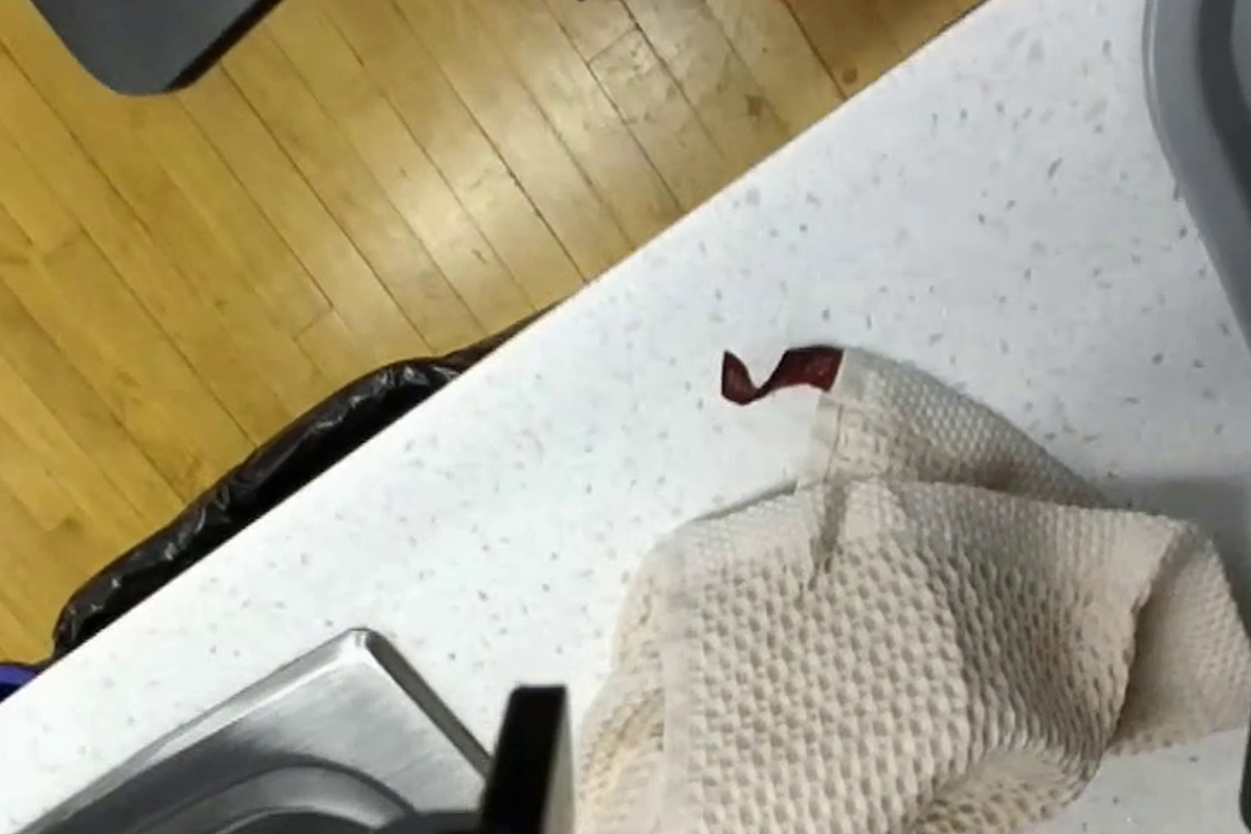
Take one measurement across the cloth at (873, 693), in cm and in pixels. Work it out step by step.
Real size ~ 13.0 cm
Opposite edges: (634, 576), (1080, 794)
Apparent size = sqrt((1080 - 634)**2 + (794 - 576)**2) = 496 px
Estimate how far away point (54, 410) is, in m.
1.383
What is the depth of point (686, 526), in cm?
32.7
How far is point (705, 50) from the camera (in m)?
1.104
